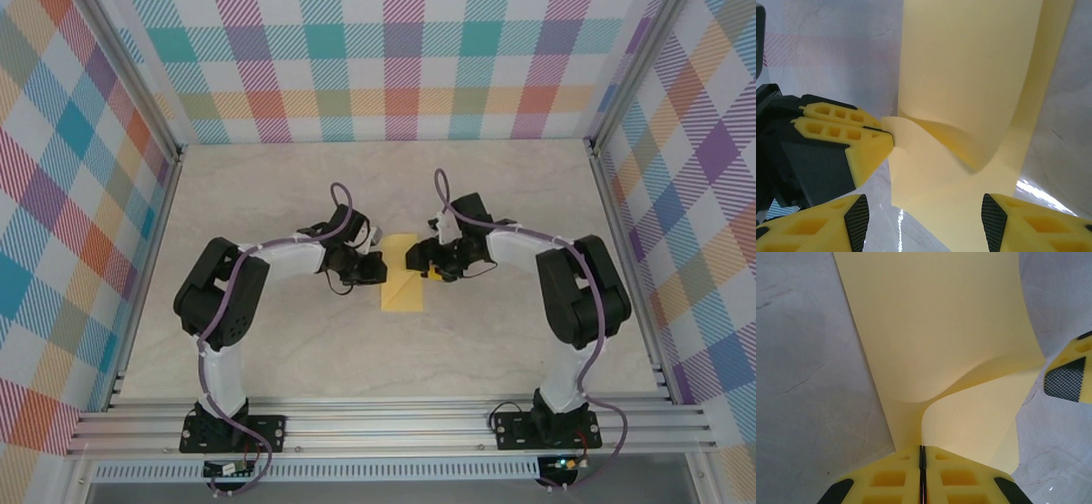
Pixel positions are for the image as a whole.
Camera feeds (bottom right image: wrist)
**Question:** Tell me the distance from the viewpoint to the thin yellow-orange sheet at pixel (934, 331). [mm] Leave out the unit.
**Answer:** 101

**Question:** In terms of distance from the camera, does the spot at pixel (796, 312) exceed the spot at pixel (1075, 327)? Yes or no?
**Answer:** no

**Question:** How far does the camera sit from the spot at pixel (885, 272), in mm? Leave out the unit.
**Answer:** 83

**Question:** The spot at pixel (912, 478) — depth, in mm? Leave out the unit.
**Answer:** 62

**Question:** Give me the range from the camera to the spot at pixel (788, 328). [mm] Leave out the unit.
**Answer:** 69

**Question:** Let me know the depth of the spot at pixel (775, 451). [mm] Leave out the unit.
**Answer:** 73

